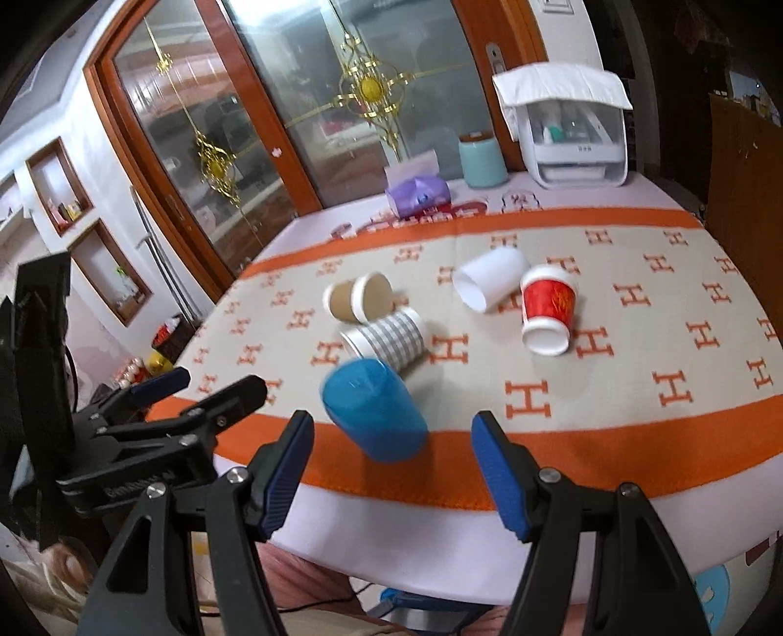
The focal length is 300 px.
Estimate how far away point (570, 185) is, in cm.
53.9
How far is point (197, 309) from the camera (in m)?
1.48
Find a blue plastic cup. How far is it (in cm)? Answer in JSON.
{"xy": [368, 400], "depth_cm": 22.0}
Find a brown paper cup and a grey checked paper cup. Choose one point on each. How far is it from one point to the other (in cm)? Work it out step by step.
Brown paper cup: at (365, 299), depth ~ 38.8 cm
Grey checked paper cup: at (395, 338), depth ~ 32.2 cm
Gap in the image plane ~ 6.4 cm
Depth gap = 38.8 - 32.2 = 6.6 cm
Total distance = sqrt(gap in the image plane**2 + depth gap**2) = sqrt(6.4**2 + 6.6**2) = 9.2 cm
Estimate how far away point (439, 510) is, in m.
0.23
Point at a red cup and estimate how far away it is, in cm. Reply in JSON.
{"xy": [550, 290], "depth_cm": 28.2}
